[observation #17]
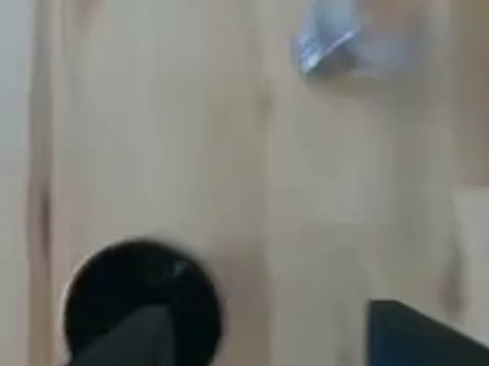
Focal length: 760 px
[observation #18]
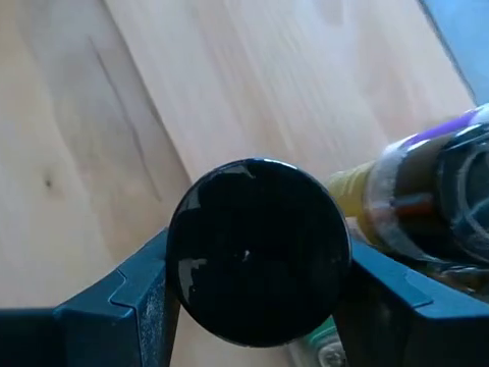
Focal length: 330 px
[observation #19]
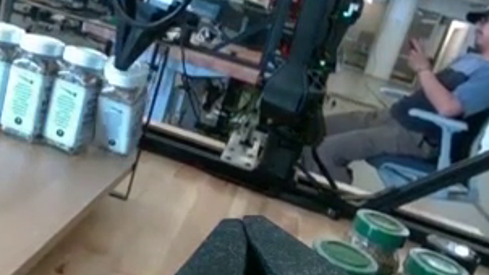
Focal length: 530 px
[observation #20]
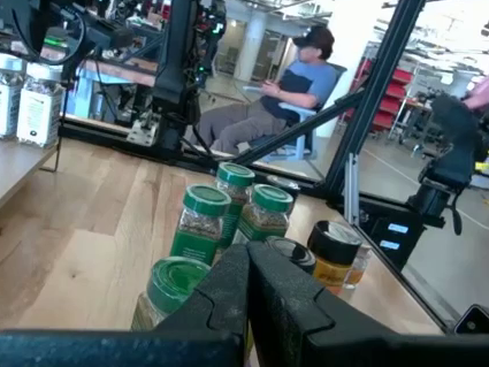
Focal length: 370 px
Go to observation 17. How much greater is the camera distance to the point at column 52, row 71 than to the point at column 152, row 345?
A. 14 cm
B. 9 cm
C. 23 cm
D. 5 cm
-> C
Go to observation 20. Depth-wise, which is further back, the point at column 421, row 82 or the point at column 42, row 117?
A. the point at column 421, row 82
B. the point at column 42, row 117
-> A
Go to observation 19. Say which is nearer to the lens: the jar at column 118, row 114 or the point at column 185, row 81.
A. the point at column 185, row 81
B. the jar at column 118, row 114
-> B
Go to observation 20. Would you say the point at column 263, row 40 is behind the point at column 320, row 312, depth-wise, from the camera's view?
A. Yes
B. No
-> A
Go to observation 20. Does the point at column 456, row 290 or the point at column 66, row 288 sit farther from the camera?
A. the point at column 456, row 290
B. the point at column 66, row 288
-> A
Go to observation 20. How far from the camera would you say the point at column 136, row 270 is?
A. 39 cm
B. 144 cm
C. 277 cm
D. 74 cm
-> A
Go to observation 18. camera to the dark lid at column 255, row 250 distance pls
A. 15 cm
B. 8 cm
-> B
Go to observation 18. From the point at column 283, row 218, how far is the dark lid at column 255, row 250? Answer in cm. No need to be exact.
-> 1 cm
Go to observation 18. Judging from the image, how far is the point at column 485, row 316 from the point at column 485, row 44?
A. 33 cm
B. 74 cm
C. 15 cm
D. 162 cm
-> A
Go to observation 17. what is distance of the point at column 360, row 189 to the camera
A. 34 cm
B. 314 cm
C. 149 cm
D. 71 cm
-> A
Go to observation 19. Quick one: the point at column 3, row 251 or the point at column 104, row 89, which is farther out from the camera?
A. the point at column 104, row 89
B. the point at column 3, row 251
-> A
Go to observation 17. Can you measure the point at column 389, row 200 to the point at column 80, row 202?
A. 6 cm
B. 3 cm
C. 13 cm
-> C
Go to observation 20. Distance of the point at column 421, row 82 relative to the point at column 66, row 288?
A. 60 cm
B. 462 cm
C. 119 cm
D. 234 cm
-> B
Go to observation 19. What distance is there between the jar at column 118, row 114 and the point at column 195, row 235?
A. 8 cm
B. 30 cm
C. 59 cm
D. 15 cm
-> D
